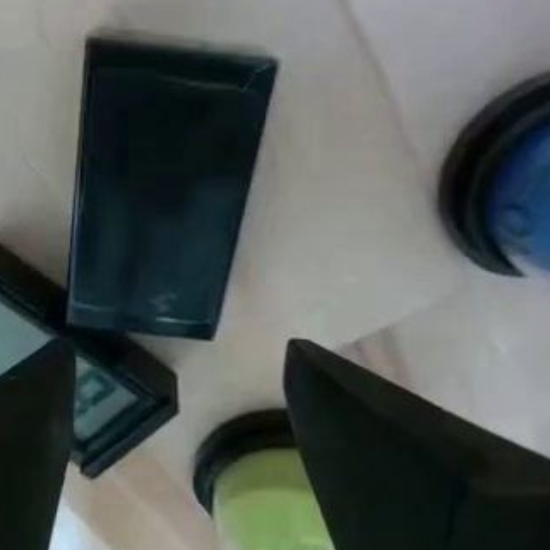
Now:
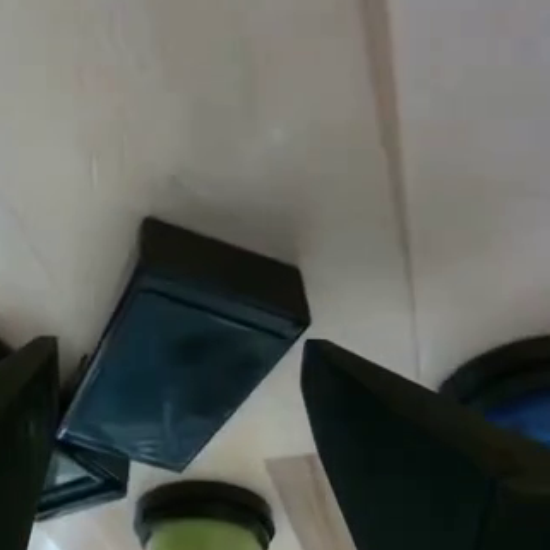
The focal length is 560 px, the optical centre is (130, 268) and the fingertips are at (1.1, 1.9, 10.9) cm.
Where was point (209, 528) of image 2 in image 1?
[281, 461]
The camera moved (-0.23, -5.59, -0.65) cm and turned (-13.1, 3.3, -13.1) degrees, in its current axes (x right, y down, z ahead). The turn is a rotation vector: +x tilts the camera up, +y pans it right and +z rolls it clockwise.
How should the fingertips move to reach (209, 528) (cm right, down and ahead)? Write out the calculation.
Same point in image 1: (281, 461)
Lens distortion: small
Corrected for the turn = (281, 461) rotated by (13.1, -3.3, 13.1) degrees = (210, 349)
Shift in y = 349 - 528 = -179 px
Pixels from centre = 349 - 268 = 81 px
Depth = (focal length · move down - pixels from centre · move ahead) / shift = (560 · (-5.59) - 81 · (-0.65)) / (-179) = (-3130.4 - (-52.65)) / (-179) = -3077.75 / (-179) = 17.2 cm
Right of the camera = (x - centre x) · depth / focal length = (209 - 130) · 17.2 / 560 = 2.4 cm
Down from the camera = (y - centre y) · depth / focal length = (528 - 268) · 17.2 / 560 = 8.0 cm
Offset = (right, down, depth) - fingertips = (2.4, 8.0, 17.2) - (1.1, 1.9, 10.9) = (1.3, 6.1, 6.3) cm
Is that point where the fingertips would close? no
